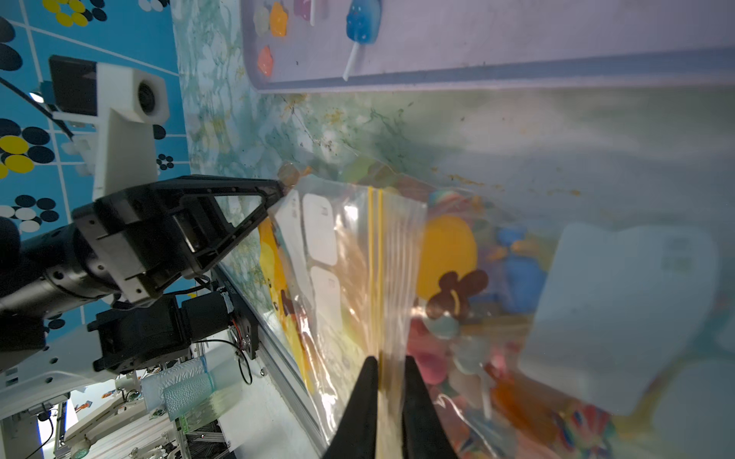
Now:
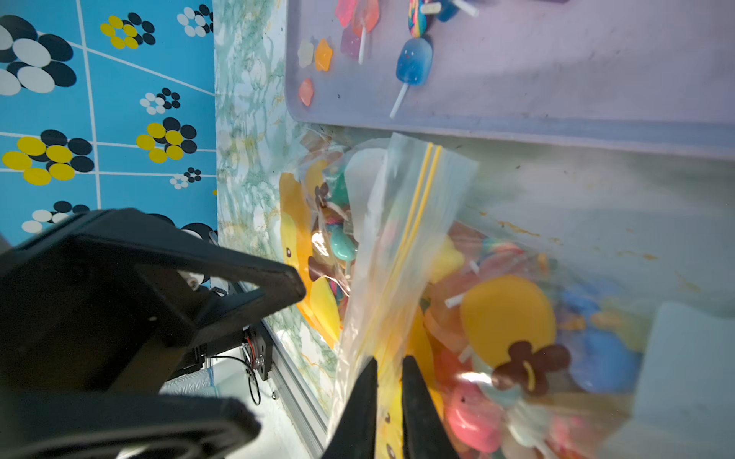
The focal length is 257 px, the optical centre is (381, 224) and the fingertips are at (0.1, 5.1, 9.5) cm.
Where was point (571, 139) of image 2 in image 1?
[502, 81]
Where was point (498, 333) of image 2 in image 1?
[431, 268]
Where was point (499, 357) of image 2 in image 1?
[432, 289]
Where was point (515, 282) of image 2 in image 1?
[447, 220]
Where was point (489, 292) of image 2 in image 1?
[425, 232]
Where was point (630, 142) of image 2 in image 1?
[552, 79]
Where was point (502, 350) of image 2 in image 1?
[434, 283]
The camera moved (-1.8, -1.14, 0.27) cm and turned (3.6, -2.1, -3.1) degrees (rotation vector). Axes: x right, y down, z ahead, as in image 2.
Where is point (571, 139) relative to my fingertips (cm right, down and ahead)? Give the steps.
In image 1: (502, 81)
Lens distortion: small
With the camera's turn undone = (502, 81) rotated by (-3.6, 2.1, 3.1) degrees = (517, 106)
Disparity in x = 517 - 571 = -54 px
Pixels from centre = 517 - 381 = 136 px
Depth = (focal length * move right - pixels from centre * move ahead) / disparity = (257 * (-1.8) - 136 * 0.27) / (-54) = (-462.6 - 36.72) / (-54) = -499.32 / (-54) = 9.2 cm
Right of the camera: about 6.8 cm
Down from the camera: about -2.9 cm
Offset = (right, down, depth) - fingertips = (6.8, -2.9, 9.2) - (0.1, 5.1, 9.5) = (6.7, -8.0, -0.3) cm
Between the fingers? no
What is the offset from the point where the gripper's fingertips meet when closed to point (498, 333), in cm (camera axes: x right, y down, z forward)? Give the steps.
In image 1: (431, 268)
Lens distortion: small
With the camera's turn undone = (431, 268) rotated by (-3.6, 2.1, 3.1) degrees = (439, 288)
Disparity in x = 439 - 498 = -59 px
Pixels from centre = 439 - 381 = 58 px
Depth = (focal length * move right - pixels from centre * move ahead) / disparity = (257 * (-1.8) - 58 * 0.27) / (-59) = (-462.6 - 15.66) / (-59) = -478.26 / (-59) = 8.1 cm
Right of the camera: about 3.7 cm
Down from the camera: about 3.2 cm
Offset = (right, down, depth) - fingertips = (3.7, 3.2, 8.1) - (0.1, 5.1, 9.5) = (3.6, -1.9, -1.4) cm
Between the fingers? no
